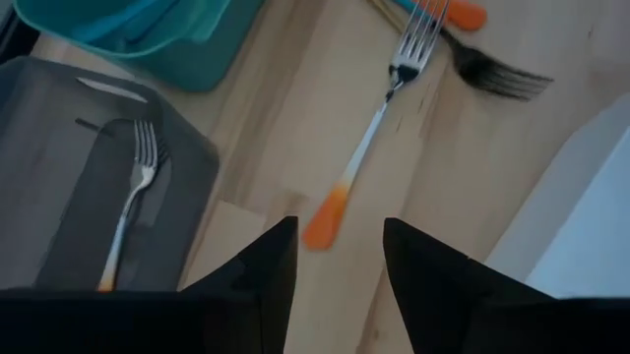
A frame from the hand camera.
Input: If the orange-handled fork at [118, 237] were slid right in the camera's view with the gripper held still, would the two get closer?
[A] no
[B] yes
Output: [B] yes
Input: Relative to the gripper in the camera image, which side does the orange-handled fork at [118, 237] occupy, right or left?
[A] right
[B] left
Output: [B] left
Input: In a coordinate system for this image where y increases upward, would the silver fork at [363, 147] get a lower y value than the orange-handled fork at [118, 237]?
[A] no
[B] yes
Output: [A] no
